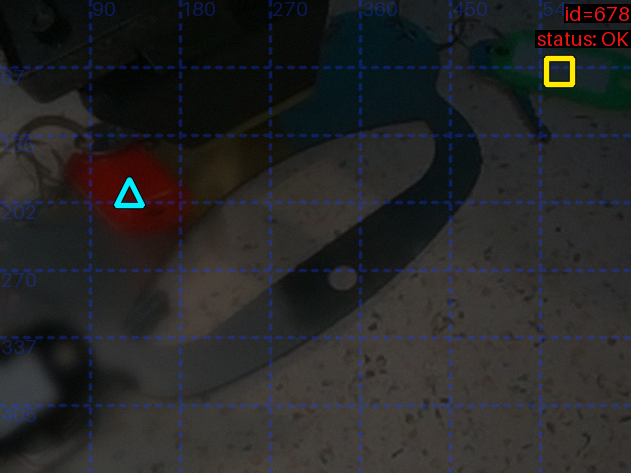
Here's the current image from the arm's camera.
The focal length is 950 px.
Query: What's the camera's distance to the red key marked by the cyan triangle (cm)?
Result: ~25.0 centimetres
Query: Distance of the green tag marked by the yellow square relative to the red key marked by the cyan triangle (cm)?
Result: ~12.9 centimetres
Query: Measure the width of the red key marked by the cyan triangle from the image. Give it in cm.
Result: ~3.0 centimetres
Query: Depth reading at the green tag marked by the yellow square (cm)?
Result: ~28.5 centimetres
